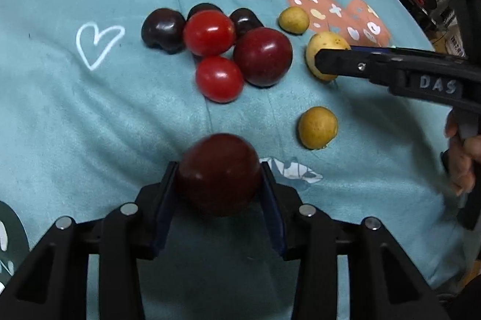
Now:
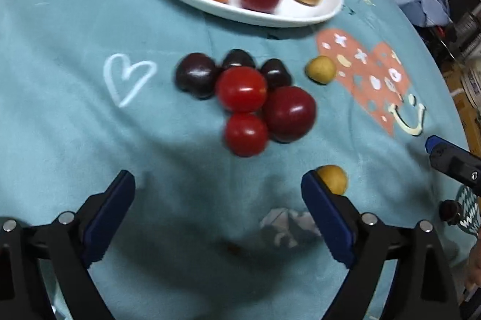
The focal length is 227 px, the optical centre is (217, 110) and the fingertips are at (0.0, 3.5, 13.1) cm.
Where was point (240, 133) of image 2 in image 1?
[211, 76]
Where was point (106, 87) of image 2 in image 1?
[78, 54]
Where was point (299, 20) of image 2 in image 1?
out of view
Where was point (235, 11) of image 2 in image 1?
out of view
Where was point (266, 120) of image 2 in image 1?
[239, 64]
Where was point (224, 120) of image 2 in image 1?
[195, 69]
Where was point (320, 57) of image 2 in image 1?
[291, 7]
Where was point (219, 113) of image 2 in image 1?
[190, 64]
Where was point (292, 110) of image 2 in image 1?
[265, 49]
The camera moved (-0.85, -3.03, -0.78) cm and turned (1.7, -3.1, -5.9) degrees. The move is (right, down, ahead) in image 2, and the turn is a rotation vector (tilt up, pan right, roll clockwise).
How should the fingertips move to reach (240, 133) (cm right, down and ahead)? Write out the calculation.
In image 1: (211, 76)
Lens distortion: small
With the camera's turn undone = (211, 76) rotated by (-1.7, 3.1, 5.9) degrees = (226, 83)
Parallax in y = 83 - 133 = -50 px
Pixels from centre = 83 - 110 = -27 px
Depth = (focal length · move down - pixels from centre · move ahead) / parallax = (227 · (-3.03) - (-27) · (-0.78)) / (-50) = (-687.81 - 21.06) / (-50) = -708.87 / (-50) = 14.2 cm
Right of the camera = (x - centre x) · depth / focal length = (240 - 217) · 14.2 / 227 = 1.4 cm
Down from the camera = (y - centre y) · depth / focal length = (133 - 110) · 14.2 / 227 = 1.4 cm
Offset = (right, down, depth) - fingertips = (1.4, 1.4, 14.2) - (0.0, 3.5, 13.1) = (1.4, -2.1, 1.1) cm
Between the fingers? no
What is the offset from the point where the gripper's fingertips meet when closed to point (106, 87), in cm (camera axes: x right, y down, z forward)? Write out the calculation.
In image 1: (78, 54)
Lens distortion: too large to triangulate
Estimated depth ≈ 15.8 cm
Right of the camera ≈ -8.4 cm
Down from the camera ≈ -1.7 cm
Offset = (right, down, depth) - fingertips = (-8.4, -1.7, 15.8) - (0.0, 3.5, 13.1) = (-8.4, -5.2, 2.7) cm
Between the fingers? no
